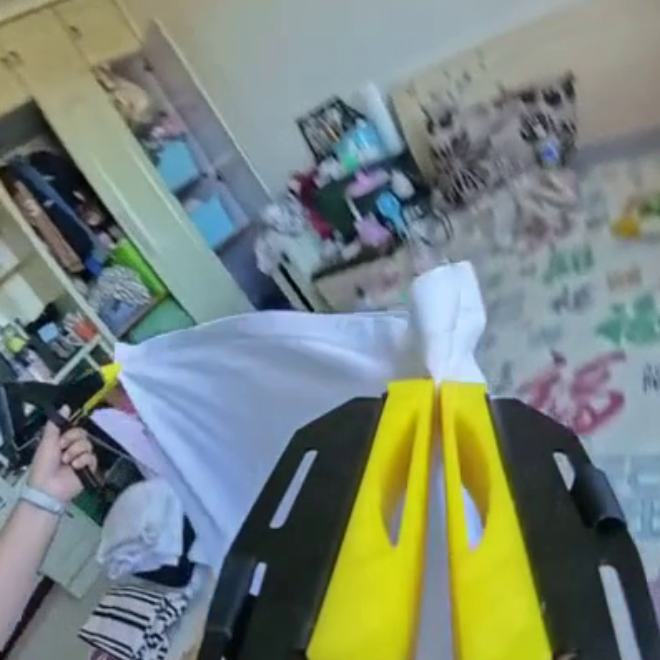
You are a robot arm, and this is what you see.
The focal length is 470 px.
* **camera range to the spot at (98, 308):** 271.1 centimetres.
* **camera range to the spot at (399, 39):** 213.5 centimetres.
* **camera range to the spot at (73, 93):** 267.5 centimetres.
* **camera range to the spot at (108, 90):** 289.0 centimetres.
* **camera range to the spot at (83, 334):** 267.8 centimetres.
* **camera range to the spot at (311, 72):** 250.8 centimetres.
